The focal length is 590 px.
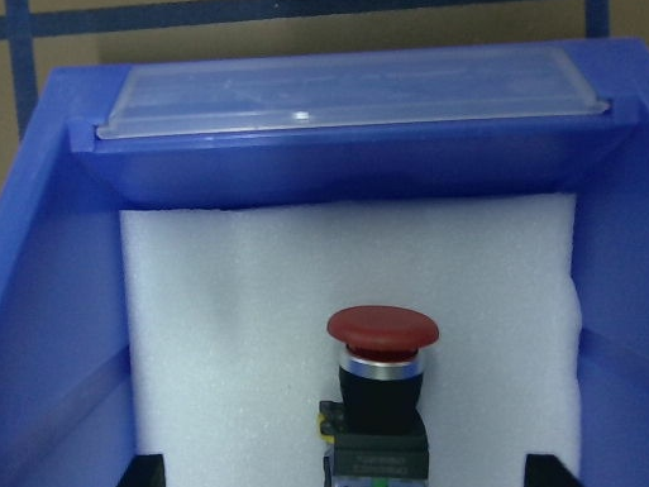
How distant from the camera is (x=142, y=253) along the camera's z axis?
21.9 cm

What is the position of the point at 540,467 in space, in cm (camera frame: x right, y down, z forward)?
(5.0, 5.2, 13.8)

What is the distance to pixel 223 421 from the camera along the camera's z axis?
226 millimetres

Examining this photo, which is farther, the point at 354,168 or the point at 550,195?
the point at 550,195

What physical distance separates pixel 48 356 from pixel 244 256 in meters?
0.080

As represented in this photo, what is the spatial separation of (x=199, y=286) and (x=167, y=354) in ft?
0.097

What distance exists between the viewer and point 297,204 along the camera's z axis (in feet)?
0.726

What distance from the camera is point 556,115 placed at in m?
0.183

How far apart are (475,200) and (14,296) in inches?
6.18

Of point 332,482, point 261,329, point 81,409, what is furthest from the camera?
point 261,329

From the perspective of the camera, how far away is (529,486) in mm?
143

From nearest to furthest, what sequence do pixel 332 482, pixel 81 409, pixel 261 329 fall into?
pixel 81 409 → pixel 332 482 → pixel 261 329

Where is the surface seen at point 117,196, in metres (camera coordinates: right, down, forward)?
(-0.075, -0.017, 0.209)

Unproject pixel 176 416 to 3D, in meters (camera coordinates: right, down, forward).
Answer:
(-0.058, 0.067, 0.225)

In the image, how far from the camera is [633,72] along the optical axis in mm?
188

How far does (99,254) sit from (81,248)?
0.013m

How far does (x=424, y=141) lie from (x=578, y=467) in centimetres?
14.3

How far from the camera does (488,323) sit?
22.4cm

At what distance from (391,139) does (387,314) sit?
6.2 cm

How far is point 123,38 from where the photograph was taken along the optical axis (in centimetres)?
24.0

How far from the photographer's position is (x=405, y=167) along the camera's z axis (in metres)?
0.201

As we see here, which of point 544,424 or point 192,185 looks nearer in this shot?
point 192,185

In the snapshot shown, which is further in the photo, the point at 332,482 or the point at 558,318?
the point at 558,318
